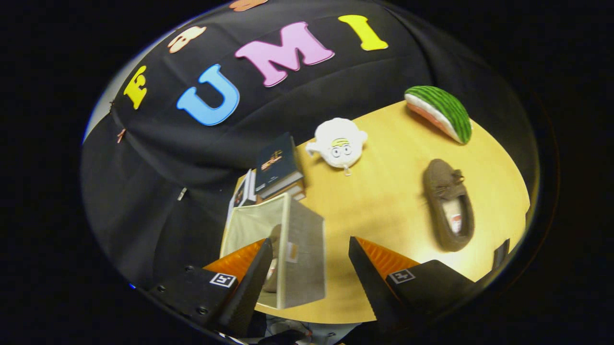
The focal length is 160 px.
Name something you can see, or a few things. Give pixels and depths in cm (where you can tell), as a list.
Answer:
- white plush toy (338,143): 43.9 cm
- brown shoe (274,258)
- wooden table (388,211): 33.6 cm
- watermelon-slice plush (439,112)
- grey fabric storage box (302,249): 27.7 cm

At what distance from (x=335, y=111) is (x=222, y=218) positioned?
1097 millimetres

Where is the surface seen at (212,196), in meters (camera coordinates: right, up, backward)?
(-0.704, -0.143, -0.955)

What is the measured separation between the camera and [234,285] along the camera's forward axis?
6.0 cm

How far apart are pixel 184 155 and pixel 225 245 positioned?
793 millimetres

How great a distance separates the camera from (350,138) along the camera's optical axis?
0.440 meters

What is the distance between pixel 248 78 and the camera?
513 mm

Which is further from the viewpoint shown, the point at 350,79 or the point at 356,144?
the point at 350,79

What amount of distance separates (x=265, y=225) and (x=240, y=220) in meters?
0.085

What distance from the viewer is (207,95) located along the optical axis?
0.522 m

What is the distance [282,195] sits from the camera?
313 mm

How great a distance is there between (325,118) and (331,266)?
2.350 ft

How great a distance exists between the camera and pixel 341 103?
673 mm

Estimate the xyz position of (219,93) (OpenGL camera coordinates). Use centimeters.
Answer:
(-42.9, 45.5, -53.6)

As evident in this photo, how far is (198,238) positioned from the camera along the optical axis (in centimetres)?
77.4

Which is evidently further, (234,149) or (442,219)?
(234,149)

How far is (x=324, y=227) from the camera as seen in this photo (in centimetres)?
40.4

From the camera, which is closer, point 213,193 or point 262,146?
point 262,146
